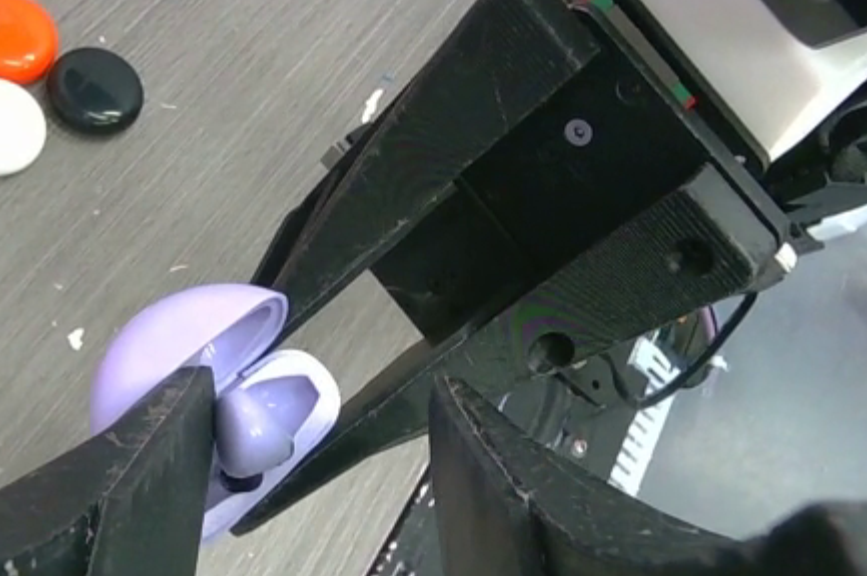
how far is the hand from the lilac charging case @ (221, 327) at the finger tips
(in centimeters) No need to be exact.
2
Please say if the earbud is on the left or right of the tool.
left
